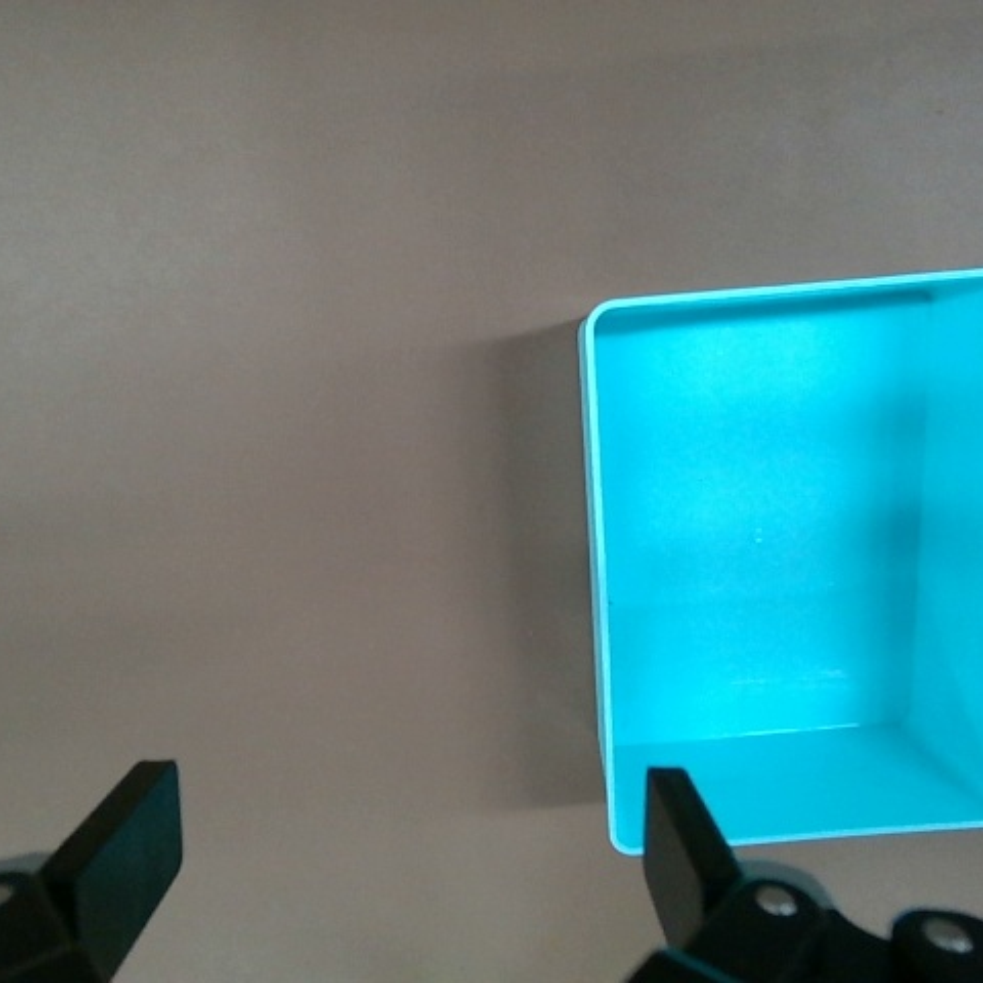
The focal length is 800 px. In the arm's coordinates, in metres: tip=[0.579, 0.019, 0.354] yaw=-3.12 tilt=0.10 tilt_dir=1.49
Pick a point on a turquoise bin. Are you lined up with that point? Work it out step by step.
Turquoise bin: pixel (820, 459)
Where the gripper would land: (454, 469)
Gap right in the picture ≈ 0.238 m
Gap up in the picture ≈ 0.004 m
Picture right, in the arm's axes = (cos(yaw), sin(yaw)) = (cos(-3.12), sin(-3.12)) = (-1.000, -0.022)
Picture up, in the arm's axes = (-sin(yaw), cos(yaw)) = (0.022, -1.000)
Move = gap right × picture right + gap up × picture up = 0.238 × (-1.000, -0.022) + 0.004 × (0.022, -1.000) = (-0.238, -0.009) m
Goal = tip + move = (0.579, 0.019) + (-0.238, -0.009) = (0.341, 0.010) m
Length of the move = √((-0.238)² + (-0.009)²) = 0.238 m
Lined up (within 0.02 m)? 0.238 ≥ 0.02, so no
